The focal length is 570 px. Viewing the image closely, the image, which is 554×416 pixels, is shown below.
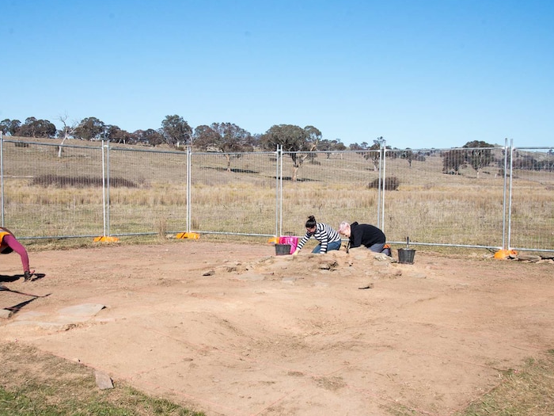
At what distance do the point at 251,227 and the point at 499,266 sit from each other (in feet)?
29.6

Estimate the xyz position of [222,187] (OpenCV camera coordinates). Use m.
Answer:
(-3.34, -1.26, 34.81)

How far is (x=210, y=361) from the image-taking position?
5.76 m

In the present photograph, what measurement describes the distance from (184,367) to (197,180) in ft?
114

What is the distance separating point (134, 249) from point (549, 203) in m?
17.3

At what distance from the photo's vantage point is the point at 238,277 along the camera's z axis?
1032 cm

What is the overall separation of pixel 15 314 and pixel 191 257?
6.35 metres

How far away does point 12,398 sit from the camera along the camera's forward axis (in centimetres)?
462

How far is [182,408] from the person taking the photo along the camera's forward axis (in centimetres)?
455

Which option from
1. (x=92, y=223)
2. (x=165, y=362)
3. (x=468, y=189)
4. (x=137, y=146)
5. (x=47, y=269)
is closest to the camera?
(x=165, y=362)

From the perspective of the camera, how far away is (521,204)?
24.3 meters

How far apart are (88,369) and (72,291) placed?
12.8 feet

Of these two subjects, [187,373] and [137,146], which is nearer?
[187,373]

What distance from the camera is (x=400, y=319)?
7.68 m

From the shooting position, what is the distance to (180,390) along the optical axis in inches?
195

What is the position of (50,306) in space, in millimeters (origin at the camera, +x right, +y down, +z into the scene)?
(-3164, 1369, 7798)

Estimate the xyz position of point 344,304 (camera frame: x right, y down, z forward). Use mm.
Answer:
(1012, 1447, 8508)

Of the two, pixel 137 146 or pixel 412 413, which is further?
pixel 137 146

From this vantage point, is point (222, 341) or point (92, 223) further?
point (92, 223)

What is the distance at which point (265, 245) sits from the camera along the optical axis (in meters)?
16.2

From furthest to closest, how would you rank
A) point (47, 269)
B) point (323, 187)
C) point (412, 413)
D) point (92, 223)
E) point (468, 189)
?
point (323, 187) → point (468, 189) → point (92, 223) → point (47, 269) → point (412, 413)

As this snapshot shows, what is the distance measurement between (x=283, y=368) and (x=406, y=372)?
119 cm

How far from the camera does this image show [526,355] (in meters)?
6.17
